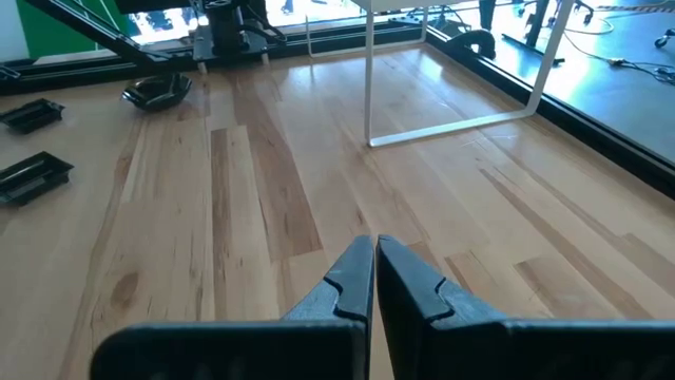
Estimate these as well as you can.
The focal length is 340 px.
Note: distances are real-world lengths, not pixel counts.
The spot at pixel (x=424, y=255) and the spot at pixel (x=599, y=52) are 347.5 centimeters apart.
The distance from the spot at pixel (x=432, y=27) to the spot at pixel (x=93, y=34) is 57.8 centimeters.
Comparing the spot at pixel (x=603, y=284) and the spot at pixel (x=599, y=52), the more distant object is the spot at pixel (x=599, y=52).
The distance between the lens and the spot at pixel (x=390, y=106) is 46.6 centimeters.
